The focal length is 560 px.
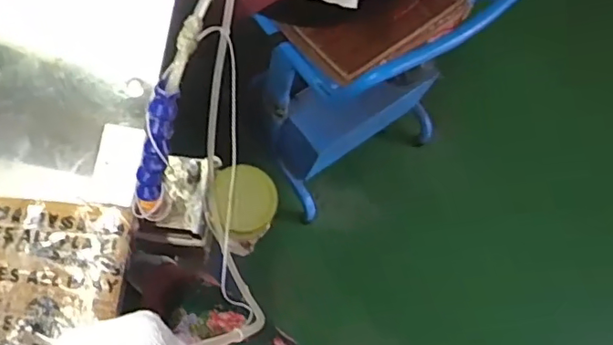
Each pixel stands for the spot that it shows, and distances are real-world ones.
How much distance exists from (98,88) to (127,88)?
30 mm

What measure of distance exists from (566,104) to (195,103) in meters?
1.181

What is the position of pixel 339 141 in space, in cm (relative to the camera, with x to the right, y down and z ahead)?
(6.2, -5.9, 114.4)

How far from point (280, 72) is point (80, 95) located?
482 mm

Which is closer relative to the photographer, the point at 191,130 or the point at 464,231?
the point at 191,130

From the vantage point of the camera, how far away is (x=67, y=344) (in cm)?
33.8

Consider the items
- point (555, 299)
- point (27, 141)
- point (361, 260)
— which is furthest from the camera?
point (555, 299)

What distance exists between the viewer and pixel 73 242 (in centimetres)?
51.7

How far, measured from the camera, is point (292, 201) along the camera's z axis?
1.278 m

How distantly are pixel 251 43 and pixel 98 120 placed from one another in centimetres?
59.2

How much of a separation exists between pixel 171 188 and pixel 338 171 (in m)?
0.769

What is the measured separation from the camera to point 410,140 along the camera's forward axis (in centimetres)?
144.9

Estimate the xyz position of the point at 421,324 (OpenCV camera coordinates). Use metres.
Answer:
(0.368, 0.495, 1.874)

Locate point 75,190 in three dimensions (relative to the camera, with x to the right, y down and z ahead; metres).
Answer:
(-0.231, 0.017, 0.536)

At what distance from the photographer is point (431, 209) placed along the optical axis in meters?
1.731

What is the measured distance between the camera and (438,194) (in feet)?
5.501

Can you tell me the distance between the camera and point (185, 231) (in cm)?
60.1

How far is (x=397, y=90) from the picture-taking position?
3.989ft

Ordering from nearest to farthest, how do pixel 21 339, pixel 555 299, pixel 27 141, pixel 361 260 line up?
1. pixel 21 339
2. pixel 27 141
3. pixel 361 260
4. pixel 555 299

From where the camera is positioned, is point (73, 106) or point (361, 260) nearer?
point (73, 106)

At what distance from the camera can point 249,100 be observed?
118.9 cm

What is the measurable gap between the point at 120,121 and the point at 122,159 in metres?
0.043
